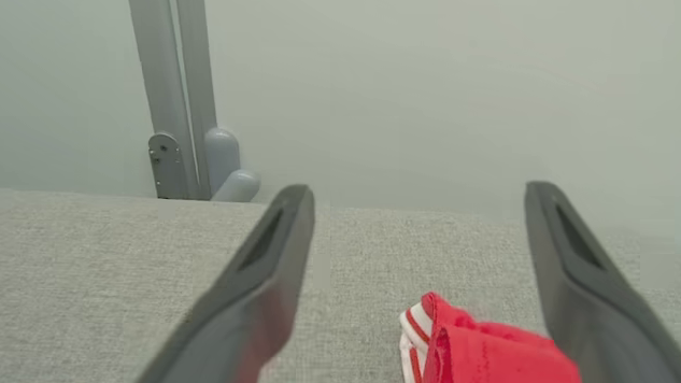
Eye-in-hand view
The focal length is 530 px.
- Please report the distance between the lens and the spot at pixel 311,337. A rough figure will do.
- Roughly 26 cm.
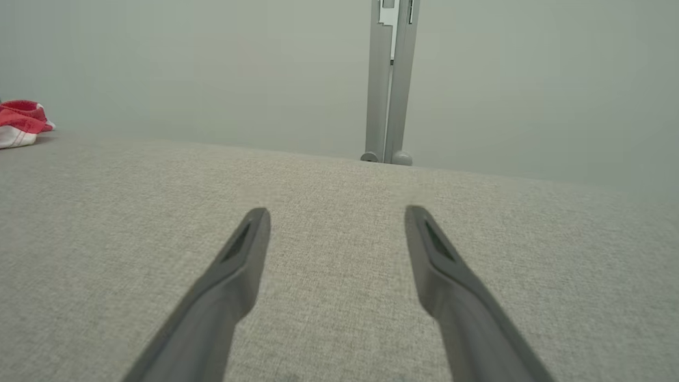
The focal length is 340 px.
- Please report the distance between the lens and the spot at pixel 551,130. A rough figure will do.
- Roughly 53 cm.
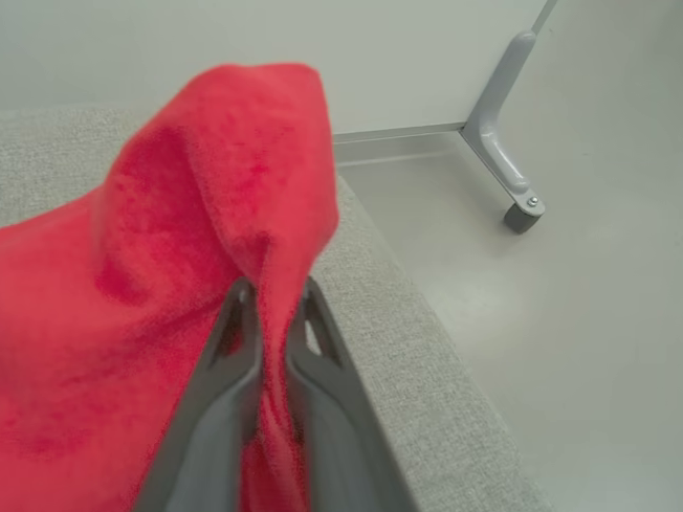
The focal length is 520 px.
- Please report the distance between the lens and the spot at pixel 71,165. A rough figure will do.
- Roughly 24 cm.
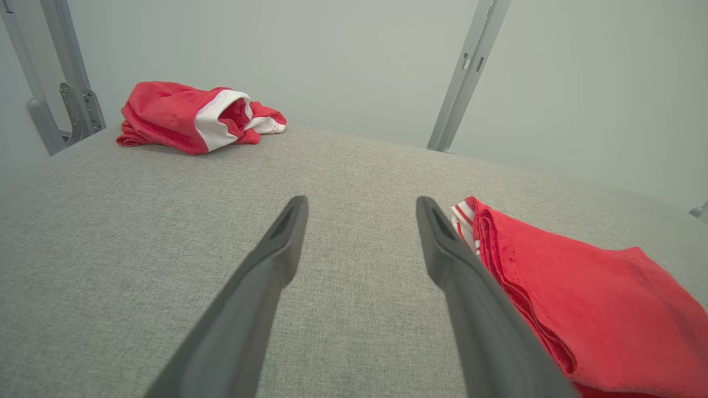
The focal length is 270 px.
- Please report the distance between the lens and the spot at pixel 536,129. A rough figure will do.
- Roughly 66 cm.
